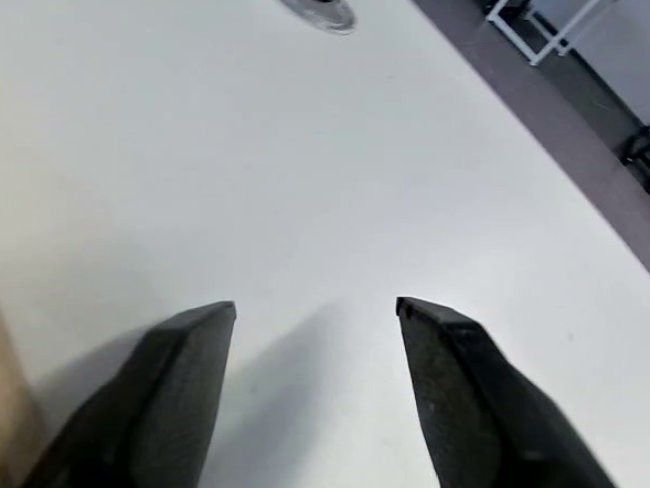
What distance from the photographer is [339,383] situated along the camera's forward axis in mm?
118

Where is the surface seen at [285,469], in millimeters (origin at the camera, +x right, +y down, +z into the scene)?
(-12, 70, 99)

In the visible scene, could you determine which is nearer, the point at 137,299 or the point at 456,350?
the point at 456,350

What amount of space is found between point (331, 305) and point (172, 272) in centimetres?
6.0

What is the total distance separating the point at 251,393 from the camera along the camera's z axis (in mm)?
105

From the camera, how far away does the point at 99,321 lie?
98 millimetres

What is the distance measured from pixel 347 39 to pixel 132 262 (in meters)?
0.215

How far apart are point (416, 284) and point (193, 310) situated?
0.372 ft

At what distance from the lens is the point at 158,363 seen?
6.1 centimetres

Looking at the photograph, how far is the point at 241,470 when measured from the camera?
9.4 centimetres

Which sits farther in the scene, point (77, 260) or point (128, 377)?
point (77, 260)

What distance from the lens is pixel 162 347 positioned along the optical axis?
0.065 meters

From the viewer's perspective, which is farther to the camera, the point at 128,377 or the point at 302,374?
the point at 302,374

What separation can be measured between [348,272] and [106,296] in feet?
0.291

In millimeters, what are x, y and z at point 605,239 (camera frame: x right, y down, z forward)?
(231, -4, 275)

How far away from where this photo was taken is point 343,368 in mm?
122

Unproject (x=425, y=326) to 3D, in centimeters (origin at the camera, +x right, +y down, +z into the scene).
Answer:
(2.5, 2.1, 8.2)

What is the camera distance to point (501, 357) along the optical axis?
63mm

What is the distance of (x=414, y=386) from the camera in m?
0.090

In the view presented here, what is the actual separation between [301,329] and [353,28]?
9.13 inches

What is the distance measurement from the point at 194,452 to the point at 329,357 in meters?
0.060
